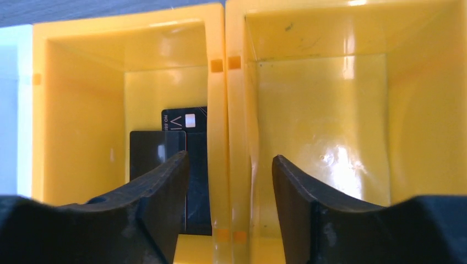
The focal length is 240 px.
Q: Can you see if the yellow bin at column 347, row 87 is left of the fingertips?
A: no
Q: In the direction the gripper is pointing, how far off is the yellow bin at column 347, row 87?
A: Still 6.3 centimetres.
